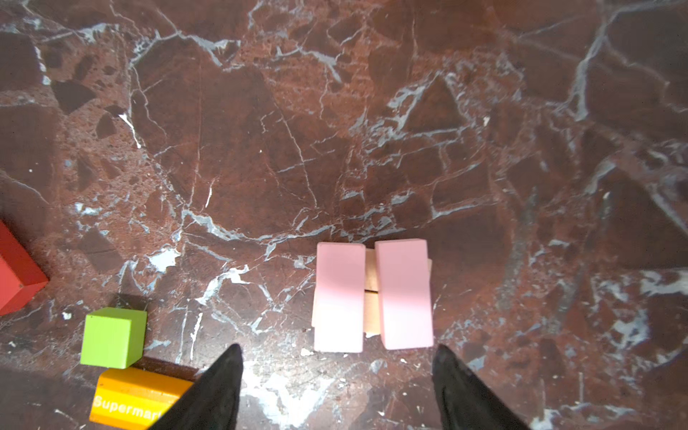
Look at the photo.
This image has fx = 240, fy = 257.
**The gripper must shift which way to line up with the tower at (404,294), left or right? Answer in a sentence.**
Relative to the gripper, the tower at (404,294) is on the right.

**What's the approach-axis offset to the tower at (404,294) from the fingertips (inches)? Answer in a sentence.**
Ignoring sideways offset, the tower at (404,294) is ahead of the fingertips along the gripper's axis by 1.9 in.

